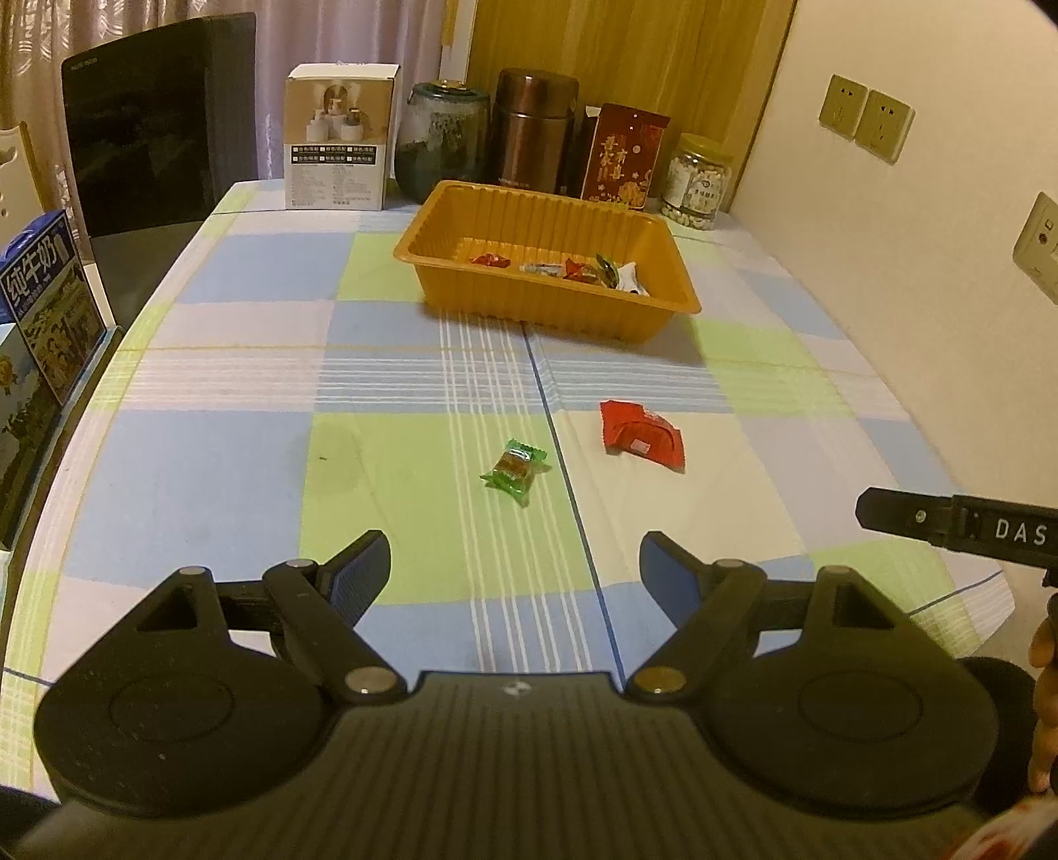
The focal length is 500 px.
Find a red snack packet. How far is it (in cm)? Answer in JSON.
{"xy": [640, 437], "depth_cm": 35.8}
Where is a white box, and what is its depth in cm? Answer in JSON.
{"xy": [338, 136], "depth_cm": 50.7}
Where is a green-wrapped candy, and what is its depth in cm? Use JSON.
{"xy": [514, 472], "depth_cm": 32.4}
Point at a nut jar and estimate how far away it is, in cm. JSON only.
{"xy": [698, 182], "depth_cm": 66.6}
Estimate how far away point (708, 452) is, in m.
0.380
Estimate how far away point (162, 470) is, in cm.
28.1
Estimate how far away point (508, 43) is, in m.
0.557
